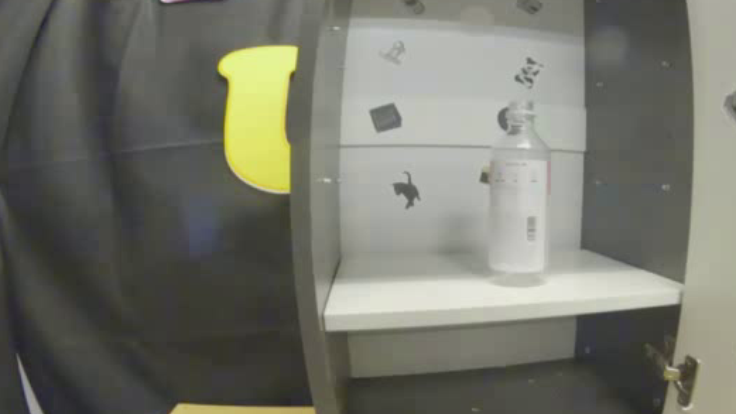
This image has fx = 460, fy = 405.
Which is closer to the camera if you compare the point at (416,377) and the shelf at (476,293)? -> The shelf at (476,293)
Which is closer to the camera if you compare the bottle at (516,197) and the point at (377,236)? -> The bottle at (516,197)
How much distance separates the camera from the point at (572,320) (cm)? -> 59.6 centimeters
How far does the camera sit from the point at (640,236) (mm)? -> 458 millimeters
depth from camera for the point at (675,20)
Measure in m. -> 0.375 meters
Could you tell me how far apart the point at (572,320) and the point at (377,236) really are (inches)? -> 12.7 inches
